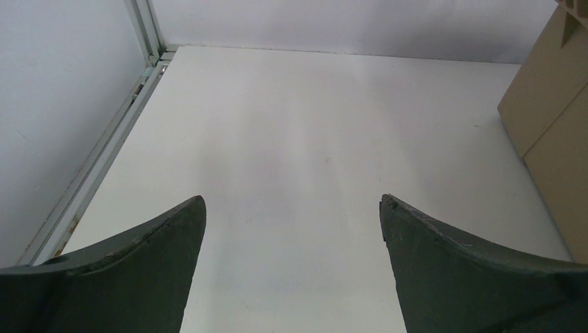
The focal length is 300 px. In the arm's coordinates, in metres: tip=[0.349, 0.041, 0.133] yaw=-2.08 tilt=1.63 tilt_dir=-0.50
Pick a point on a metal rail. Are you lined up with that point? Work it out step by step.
Metal rail: pixel (105, 156)
Spot straight below the gripper: (288, 297)
Offset right in the image ≈ -0.224 m
Offset up in the image ≈ 0.165 m
Image right, in the arm's axes = (cos(yaw), sin(yaw)) = (cos(-2.08), sin(-2.08)) = (-0.487, -0.873)
Image up, in the arm's axes = (-sin(yaw), cos(yaw)) = (0.873, -0.487)
Move = offset right × image right + offset up × image up = -0.224 × (-0.487, -0.873) + 0.165 × (0.873, -0.487) = (0.253, 0.115) m
Target = tip + move = (0.349, 0.041) + (0.253, 0.115) = (0.602, 0.156) m
Distance to move = √(0.253² + 0.115²) = 0.278 m
Lined up (within 0.02 m)? 0.278 ≥ 0.02, so no
